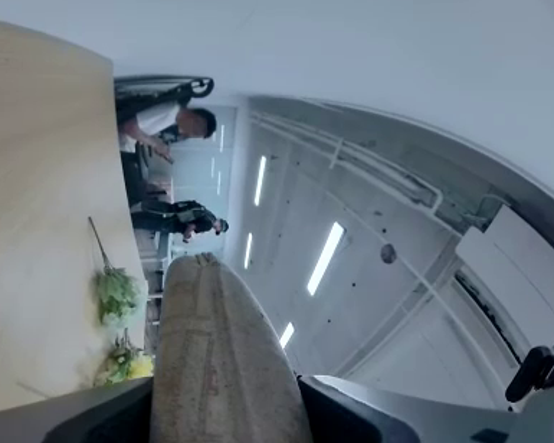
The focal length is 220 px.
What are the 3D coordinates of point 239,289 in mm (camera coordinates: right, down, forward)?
(-19, 36, 111)

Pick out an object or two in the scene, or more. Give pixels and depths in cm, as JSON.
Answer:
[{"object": "case", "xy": [226, 439], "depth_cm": 5.1}]

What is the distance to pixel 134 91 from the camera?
1.31 meters

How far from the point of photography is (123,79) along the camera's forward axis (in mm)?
1152

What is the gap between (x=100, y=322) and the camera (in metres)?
0.35

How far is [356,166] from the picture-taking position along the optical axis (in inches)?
98.16

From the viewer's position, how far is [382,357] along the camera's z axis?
101.04 inches

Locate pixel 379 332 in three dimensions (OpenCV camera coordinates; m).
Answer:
(1.469, 1.454, 2.692)

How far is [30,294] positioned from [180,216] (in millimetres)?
2690

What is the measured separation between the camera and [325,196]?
4183 mm

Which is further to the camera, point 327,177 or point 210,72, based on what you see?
point 327,177

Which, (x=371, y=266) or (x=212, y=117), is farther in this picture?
(x=371, y=266)

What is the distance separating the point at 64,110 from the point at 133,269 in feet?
2.08

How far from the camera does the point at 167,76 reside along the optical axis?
123.4 centimetres

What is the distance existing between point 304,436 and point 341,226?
281.4 cm

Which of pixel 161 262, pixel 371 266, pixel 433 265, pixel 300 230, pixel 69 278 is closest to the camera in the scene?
pixel 69 278

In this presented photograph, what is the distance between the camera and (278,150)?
527.1 cm

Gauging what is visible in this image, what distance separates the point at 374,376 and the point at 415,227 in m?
2.11
